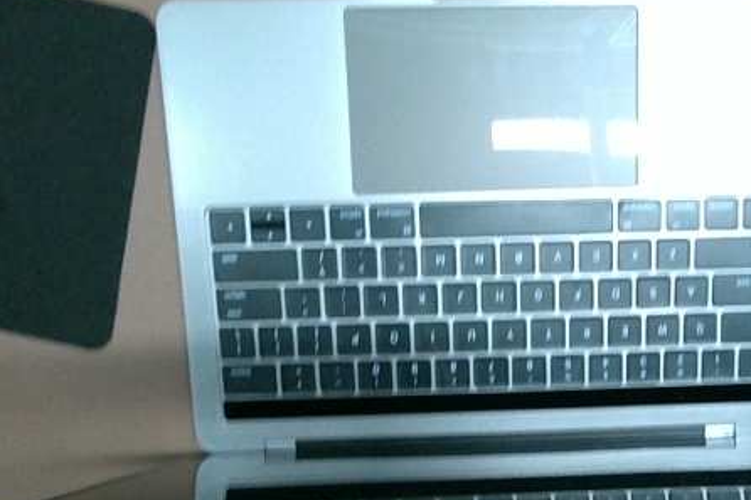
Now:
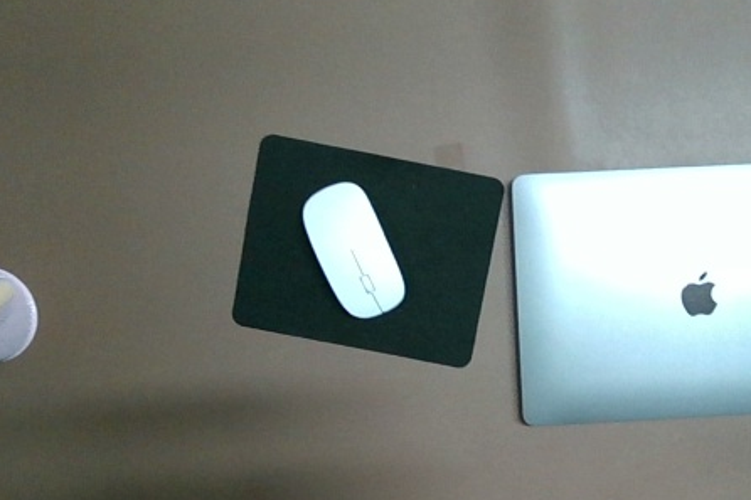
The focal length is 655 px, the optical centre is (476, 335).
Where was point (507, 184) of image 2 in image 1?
[153, 19]
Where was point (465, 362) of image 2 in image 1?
[105, 339]
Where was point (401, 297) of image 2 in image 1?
out of view
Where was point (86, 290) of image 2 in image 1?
out of view
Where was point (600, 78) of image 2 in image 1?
out of view
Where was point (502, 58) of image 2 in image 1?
out of view
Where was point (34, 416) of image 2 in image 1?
out of view
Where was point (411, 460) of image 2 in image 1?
out of view
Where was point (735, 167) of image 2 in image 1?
out of view
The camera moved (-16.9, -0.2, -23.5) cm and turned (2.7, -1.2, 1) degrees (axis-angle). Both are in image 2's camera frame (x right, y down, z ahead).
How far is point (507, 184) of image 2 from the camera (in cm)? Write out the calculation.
Match in image 1: (153, 19)
Lens distortion: small
Corrected for the turn = (153, 19) rotated by (-2.7, 1.2, -1) degrees = (171, 64)
Disparity in x = 171 - 507 = -336 px
Pixels from centre = 171 - 476 = -305 px
Depth = (focal length · move right - pixels from centre · move ahead) / disparity = (655 · (-16.9) - (-305) · (-23.5)) / (-336) = (-11069.5 - 7167.5) / (-336) = -18237 / (-336) = 54.3 cm
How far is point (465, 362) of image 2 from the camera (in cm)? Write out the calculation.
Match in image 1: (105, 339)
Lens distortion: small
Corrected for the turn = (105, 339) rotated by (-2.7, 1.2, -1) degrees = (123, 376)
Disparity in x = 123 - 465 = -342 px
Pixels from centre = 123 - 476 = -353 px
Depth = (focal length · move right - pixels from centre · move ahead) / disparity = (655 · (-16.9) - (-353) · (-23.5)) / (-342) = (-11069.5 - 8295.5) / (-342) = -19365 / (-342) = 56.6 cm
